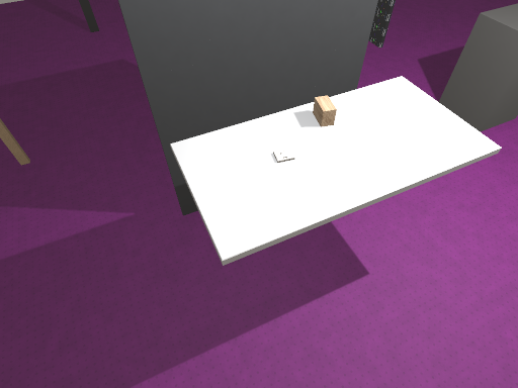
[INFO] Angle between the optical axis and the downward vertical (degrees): 40
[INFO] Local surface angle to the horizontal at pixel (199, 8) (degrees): 90
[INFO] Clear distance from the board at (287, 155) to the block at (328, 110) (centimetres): 17.7
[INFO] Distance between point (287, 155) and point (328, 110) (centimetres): 23.6
